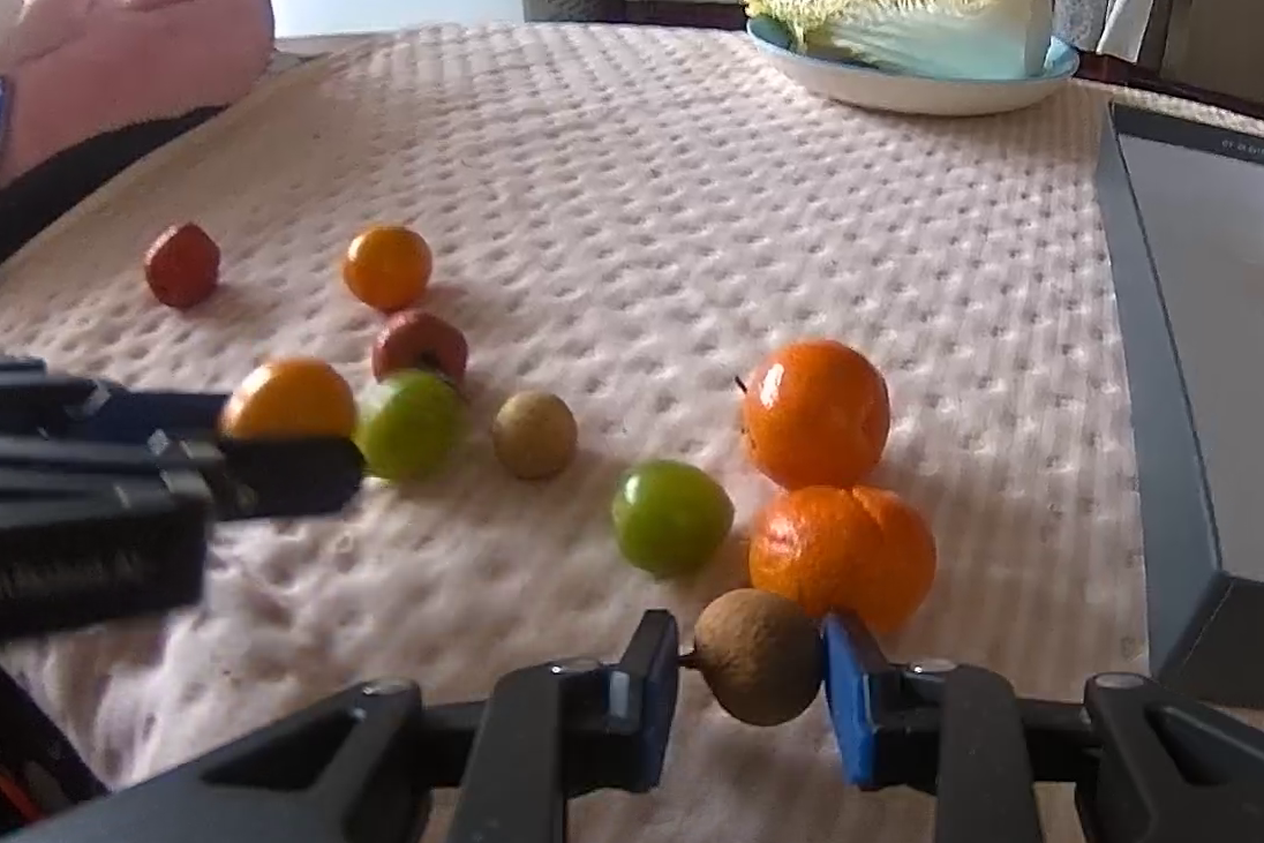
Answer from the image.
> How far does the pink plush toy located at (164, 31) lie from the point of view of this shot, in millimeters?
402 mm
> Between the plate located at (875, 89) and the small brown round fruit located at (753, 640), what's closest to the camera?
The small brown round fruit
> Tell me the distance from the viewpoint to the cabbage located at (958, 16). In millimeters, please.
426 mm
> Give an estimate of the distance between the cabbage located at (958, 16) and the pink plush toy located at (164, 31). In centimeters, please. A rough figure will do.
48 cm
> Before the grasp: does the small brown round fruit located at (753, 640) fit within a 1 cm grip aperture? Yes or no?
No
